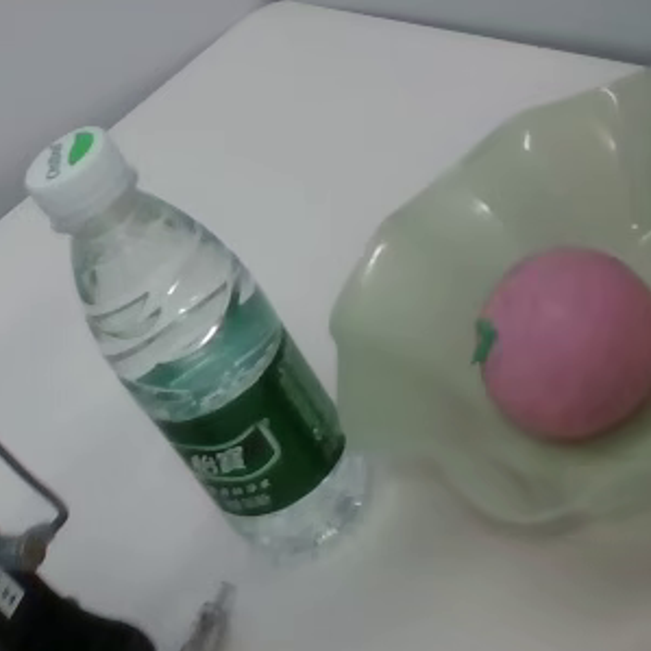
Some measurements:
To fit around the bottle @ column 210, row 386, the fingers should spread 5.7 cm.
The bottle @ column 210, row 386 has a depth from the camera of 44.8 cm.
